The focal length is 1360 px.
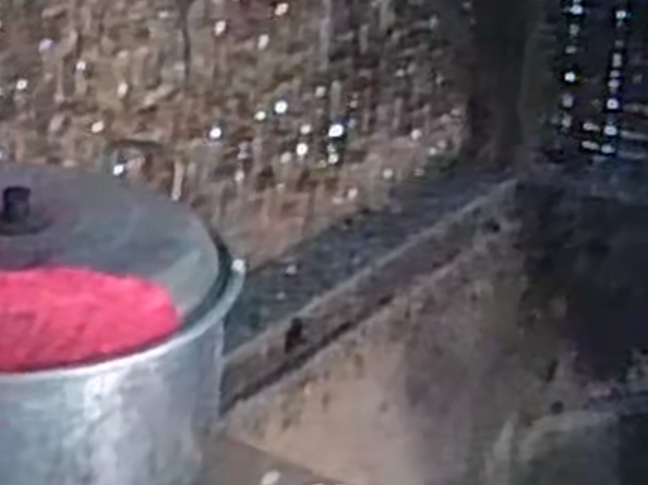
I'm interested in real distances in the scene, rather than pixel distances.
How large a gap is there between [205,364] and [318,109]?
0.751m

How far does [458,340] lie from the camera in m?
1.950

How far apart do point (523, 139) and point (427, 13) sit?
302mm

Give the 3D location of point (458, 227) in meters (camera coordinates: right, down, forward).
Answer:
(0.186, -0.020, 1.878)

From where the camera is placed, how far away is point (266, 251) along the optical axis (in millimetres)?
1682

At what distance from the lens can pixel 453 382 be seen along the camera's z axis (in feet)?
6.516

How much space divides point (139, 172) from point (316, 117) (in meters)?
0.330

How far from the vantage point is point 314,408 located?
1.622m

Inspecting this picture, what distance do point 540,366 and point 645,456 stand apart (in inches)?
8.09

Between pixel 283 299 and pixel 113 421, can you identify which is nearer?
pixel 113 421

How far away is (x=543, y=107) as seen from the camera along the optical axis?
204.4cm

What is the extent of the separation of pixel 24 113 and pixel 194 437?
0.417 metres

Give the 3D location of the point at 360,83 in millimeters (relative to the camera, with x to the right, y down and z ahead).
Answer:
(47, -203, 1740)

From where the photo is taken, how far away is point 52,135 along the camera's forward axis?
1.296 meters

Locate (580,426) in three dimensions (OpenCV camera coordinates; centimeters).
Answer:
(39.6, 28.5, 210.2)

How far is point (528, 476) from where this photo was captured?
215.4 centimetres

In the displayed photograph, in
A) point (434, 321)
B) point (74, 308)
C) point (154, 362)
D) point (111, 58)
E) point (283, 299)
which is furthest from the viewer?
point (434, 321)

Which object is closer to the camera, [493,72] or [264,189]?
[264,189]

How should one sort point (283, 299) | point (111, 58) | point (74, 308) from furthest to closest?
point (283, 299) > point (111, 58) > point (74, 308)

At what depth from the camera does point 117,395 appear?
2.995 feet

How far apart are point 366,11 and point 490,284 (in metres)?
0.450

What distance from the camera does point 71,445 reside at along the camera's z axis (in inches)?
35.84

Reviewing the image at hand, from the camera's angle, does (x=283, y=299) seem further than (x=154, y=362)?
Yes
